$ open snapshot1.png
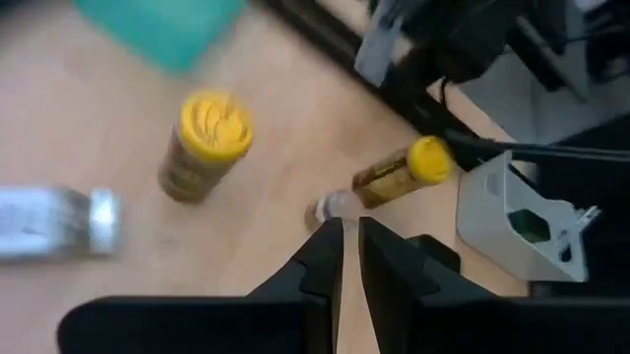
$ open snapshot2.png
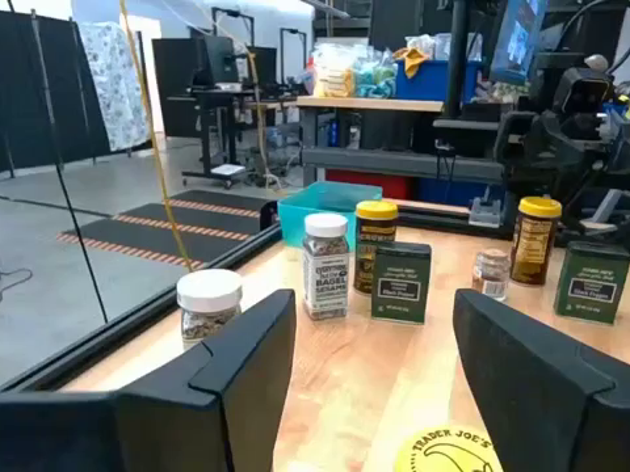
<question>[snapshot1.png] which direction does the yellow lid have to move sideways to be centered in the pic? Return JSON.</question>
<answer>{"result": "right"}</answer>
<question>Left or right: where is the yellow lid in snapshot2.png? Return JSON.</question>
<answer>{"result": "right"}</answer>
